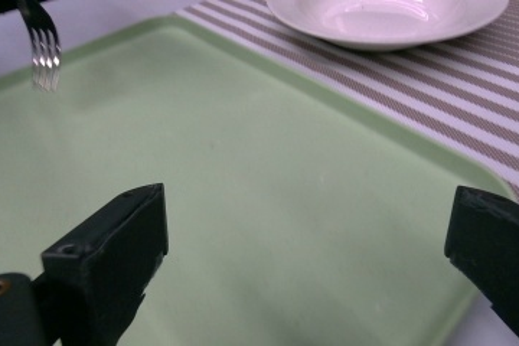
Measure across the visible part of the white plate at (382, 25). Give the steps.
True span ≈ 14.7 cm
Opposite edges: (287, 25), (485, 25)
Span in the image = 485 - 287 = 198 px
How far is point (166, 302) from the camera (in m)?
0.149
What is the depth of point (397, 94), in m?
0.240
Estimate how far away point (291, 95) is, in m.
0.245
